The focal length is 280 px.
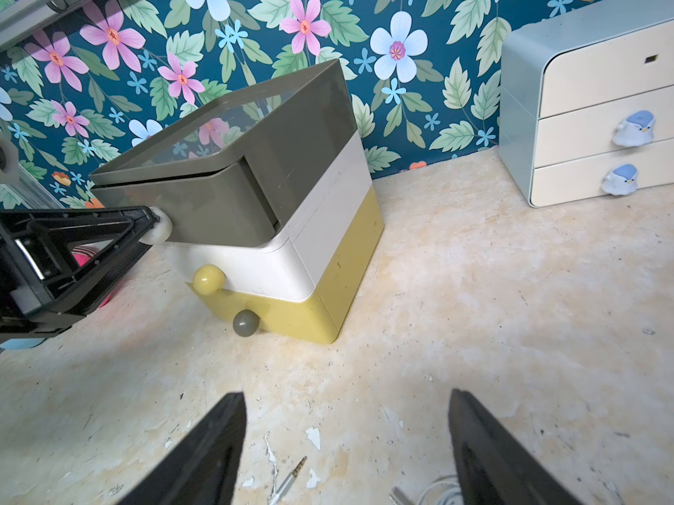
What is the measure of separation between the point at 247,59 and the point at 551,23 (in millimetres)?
432

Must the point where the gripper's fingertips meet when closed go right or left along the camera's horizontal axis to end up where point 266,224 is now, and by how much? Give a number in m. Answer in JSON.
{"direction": "left", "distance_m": 0.056}

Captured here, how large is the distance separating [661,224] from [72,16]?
0.851 meters

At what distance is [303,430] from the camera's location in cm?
26.1

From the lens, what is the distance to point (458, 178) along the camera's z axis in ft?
1.506

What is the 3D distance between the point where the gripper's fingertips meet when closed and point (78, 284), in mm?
180

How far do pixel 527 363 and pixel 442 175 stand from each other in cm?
32.0

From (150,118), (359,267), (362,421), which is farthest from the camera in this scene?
(150,118)

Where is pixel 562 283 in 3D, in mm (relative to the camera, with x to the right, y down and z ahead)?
(222, 29, 278)

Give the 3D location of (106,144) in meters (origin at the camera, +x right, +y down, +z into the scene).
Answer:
(-0.477, -0.209, 0.586)

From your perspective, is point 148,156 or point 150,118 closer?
point 148,156

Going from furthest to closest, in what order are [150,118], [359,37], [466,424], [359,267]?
[150,118] → [359,37] → [359,267] → [466,424]

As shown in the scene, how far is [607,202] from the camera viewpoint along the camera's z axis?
329 millimetres

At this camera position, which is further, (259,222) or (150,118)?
(150,118)

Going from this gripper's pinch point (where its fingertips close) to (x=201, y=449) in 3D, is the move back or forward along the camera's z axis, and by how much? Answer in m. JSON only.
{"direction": "back", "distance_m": 0.026}

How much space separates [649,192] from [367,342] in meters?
0.362

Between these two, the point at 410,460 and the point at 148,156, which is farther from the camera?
the point at 148,156

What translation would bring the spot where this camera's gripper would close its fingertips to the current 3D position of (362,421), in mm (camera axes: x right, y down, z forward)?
(22, 89, 154)

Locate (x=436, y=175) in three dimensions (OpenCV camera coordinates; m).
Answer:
(0.172, -0.124, 0.484)

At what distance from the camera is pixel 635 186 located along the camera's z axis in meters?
0.309

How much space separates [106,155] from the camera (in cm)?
60.0

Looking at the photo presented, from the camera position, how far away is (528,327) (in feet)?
0.849

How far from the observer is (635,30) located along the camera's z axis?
0.790ft

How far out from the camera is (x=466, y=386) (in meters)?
0.243

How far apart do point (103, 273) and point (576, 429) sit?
13.39 inches

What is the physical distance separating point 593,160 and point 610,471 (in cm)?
28.4

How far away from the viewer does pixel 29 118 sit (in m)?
0.568
